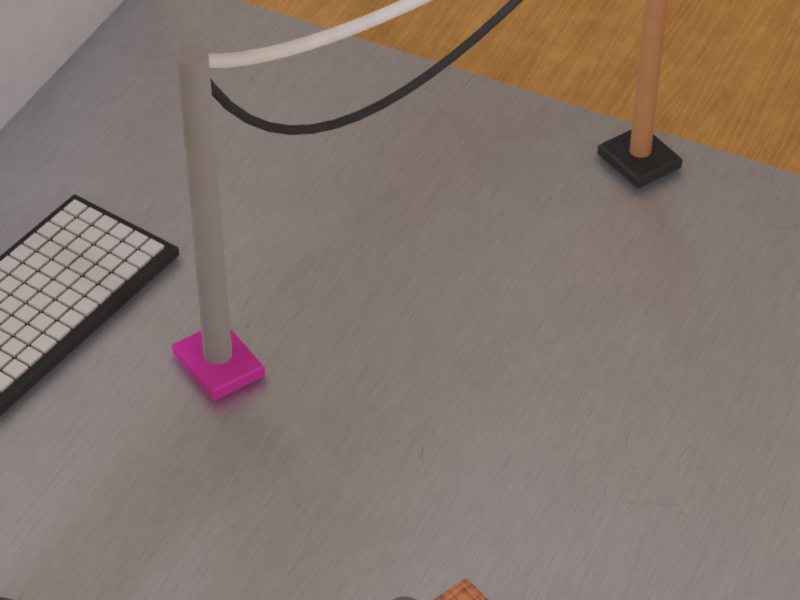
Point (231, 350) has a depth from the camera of 1.90 m.
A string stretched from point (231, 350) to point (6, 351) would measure 0.20 m.
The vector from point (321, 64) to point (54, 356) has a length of 0.49 m.
